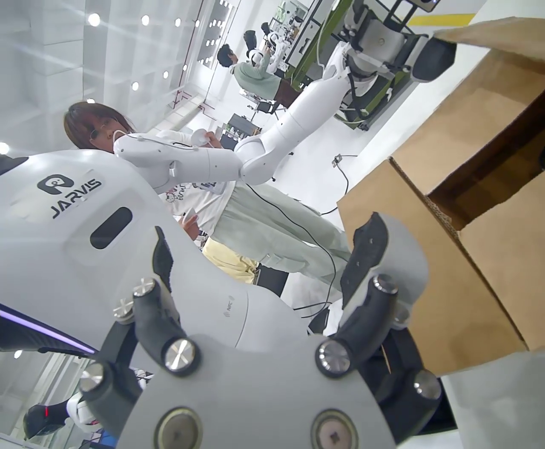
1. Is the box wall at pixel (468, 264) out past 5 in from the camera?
Yes
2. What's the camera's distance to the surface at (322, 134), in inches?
101.8 in
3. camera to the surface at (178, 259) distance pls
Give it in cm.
33.4 cm
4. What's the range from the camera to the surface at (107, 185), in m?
0.264 m
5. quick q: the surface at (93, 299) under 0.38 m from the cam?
Yes
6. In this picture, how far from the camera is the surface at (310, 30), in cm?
151.5 cm
